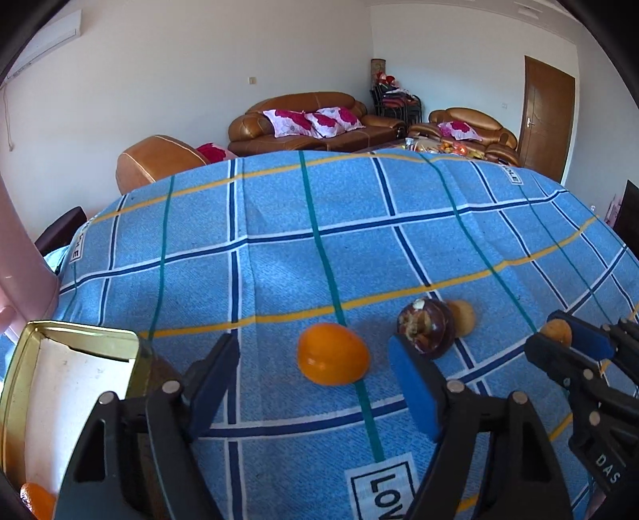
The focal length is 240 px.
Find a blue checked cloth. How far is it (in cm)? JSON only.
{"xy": [207, 251], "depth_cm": 21.4}
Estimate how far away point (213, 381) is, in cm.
7.9
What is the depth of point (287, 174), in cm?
23.8
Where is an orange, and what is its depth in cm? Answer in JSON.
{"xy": [334, 356], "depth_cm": 12.2}
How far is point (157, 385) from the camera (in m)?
0.105
